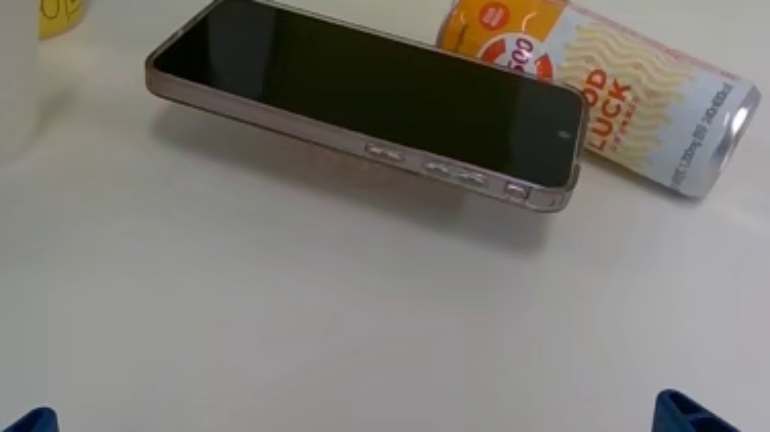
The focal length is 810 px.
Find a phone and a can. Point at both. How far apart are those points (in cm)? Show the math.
Phone: at (523, 140), depth ~ 29.2 cm
Can: at (648, 109), depth ~ 32.3 cm
Difference across the image ~ 5.9 cm
Depth difference = 32.3 - 29.2 = 3.1 cm
Total distance = sqrt(difference across the image**2 + depth difference**2) = sqrt(5.9**2 + 3.1**2) = 6.7 cm
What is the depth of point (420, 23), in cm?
43.7
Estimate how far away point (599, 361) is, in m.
0.266
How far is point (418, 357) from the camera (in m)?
0.256
